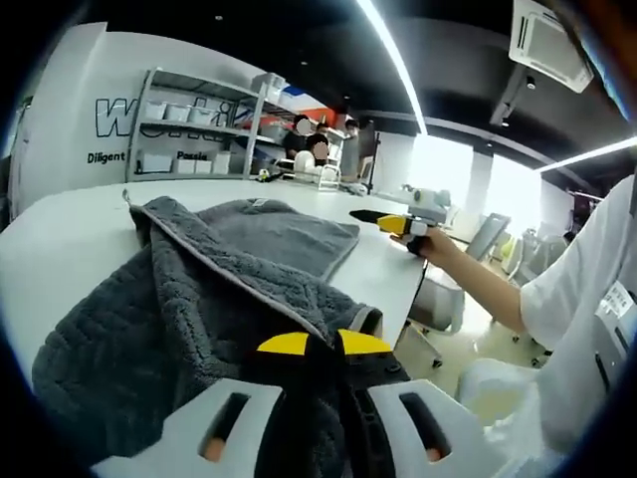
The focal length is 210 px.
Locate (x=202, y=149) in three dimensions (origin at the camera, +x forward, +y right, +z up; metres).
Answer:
(2.449, -1.692, 1.258)

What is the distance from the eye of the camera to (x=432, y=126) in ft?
15.16

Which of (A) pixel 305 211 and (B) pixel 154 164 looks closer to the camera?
(A) pixel 305 211

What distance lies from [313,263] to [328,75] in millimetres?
4103

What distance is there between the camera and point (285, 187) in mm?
1168

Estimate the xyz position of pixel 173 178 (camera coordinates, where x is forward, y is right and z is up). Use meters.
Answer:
(1.850, -1.648, 0.666)

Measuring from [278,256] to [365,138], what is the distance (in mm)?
2350

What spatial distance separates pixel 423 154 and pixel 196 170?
5.43m

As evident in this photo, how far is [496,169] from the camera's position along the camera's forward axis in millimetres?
3949

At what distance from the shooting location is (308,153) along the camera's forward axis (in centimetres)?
141.8

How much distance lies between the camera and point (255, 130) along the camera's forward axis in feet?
7.73

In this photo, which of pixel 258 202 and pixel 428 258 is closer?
pixel 428 258

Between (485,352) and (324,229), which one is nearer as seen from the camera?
(324,229)

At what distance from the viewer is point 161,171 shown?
181.3 centimetres

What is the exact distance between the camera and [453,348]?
1.09 meters

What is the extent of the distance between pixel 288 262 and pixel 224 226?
0.491 ft

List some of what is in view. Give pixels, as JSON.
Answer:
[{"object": "dark grey towel", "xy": [199, 289]}, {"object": "white table", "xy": [60, 229]}, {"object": "white shirt", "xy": [587, 299]}]

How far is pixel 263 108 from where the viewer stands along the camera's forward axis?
2746mm
